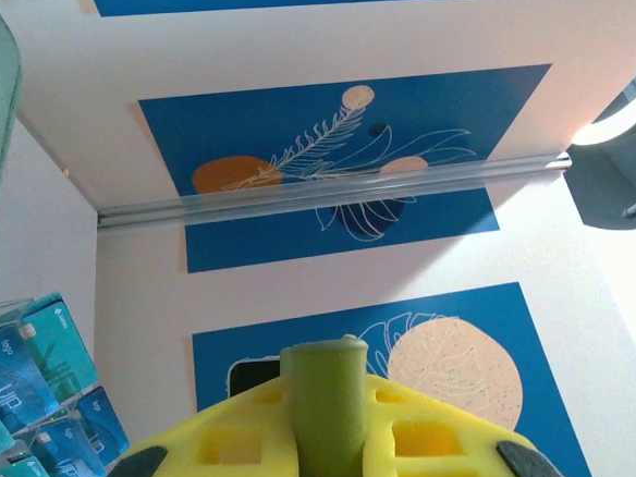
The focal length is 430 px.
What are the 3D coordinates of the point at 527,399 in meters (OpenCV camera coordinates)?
(0.367, 0.281, 0.738)

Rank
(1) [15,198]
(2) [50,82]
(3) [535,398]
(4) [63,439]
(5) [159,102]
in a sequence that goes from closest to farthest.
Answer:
(4) [63,439] → (1) [15,198] → (2) [50,82] → (5) [159,102] → (3) [535,398]

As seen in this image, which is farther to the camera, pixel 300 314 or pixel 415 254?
pixel 415 254

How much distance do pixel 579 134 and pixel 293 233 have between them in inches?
25.00

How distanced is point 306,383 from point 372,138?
0.72 m

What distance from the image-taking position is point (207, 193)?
804 millimetres

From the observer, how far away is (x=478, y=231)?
2.833 feet

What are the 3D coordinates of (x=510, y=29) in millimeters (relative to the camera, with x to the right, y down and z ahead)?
(267, -290, 586)

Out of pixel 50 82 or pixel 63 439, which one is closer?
pixel 63 439

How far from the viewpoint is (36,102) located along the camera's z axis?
539 mm

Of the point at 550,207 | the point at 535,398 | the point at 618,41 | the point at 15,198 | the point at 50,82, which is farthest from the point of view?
the point at 550,207

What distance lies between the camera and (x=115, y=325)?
0.72m

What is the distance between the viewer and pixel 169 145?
0.66m

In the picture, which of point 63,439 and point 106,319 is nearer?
point 63,439

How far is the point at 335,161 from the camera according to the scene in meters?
0.79

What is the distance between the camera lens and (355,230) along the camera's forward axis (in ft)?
2.76

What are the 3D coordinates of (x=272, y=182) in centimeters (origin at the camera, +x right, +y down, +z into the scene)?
(-8.6, -10.6, 81.6)

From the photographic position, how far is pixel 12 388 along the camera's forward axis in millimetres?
295

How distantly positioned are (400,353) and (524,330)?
24.6 cm

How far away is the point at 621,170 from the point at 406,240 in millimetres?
2575

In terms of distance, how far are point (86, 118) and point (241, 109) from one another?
0.21m

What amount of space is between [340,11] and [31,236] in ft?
1.47

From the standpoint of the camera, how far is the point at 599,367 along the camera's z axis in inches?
30.50
